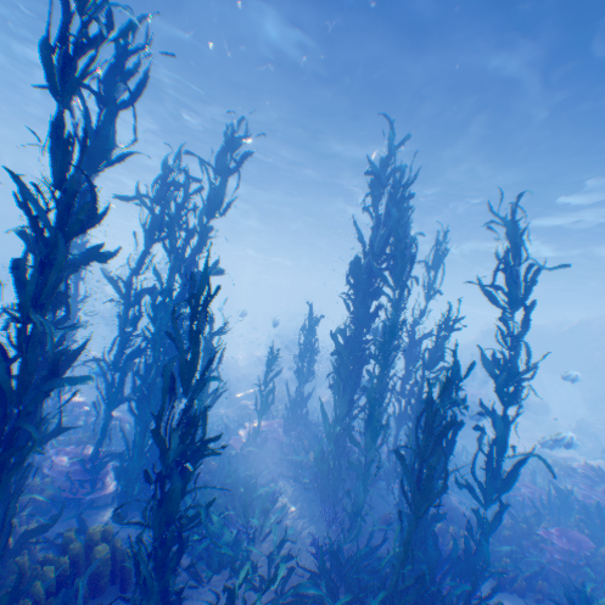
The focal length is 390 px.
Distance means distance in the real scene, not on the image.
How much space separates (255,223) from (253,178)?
1033 cm

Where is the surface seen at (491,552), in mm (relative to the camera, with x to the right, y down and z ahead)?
(4367, 5775, 8330)

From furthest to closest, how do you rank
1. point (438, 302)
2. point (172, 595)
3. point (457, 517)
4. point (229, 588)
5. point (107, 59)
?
point (438, 302) > point (107, 59) > point (457, 517) > point (172, 595) > point (229, 588)

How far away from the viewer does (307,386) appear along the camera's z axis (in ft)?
75.0

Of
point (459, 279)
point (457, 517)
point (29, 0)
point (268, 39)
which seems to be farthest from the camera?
point (459, 279)

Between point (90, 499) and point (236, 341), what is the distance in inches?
1691

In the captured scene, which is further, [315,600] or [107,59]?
[107,59]

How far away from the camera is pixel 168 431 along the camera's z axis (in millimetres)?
4695

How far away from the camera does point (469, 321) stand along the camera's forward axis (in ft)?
250

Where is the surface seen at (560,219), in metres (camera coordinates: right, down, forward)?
(13.62, -4.27, 20.11)

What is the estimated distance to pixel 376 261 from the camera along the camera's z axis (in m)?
8.36

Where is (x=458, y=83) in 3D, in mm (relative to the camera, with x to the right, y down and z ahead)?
(4802, -6620, 12176)

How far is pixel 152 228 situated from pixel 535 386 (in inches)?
1463

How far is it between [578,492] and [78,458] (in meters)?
13.1

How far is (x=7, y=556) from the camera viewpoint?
507 centimetres

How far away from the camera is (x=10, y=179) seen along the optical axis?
28914 millimetres

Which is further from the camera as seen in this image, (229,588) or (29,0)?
(29,0)

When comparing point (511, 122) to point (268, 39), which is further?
point (511, 122)

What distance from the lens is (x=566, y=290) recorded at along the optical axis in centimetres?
3464

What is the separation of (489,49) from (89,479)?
561 inches

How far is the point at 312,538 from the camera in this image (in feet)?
21.9

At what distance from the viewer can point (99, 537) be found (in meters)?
5.52

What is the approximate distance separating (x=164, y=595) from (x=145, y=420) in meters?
3.08
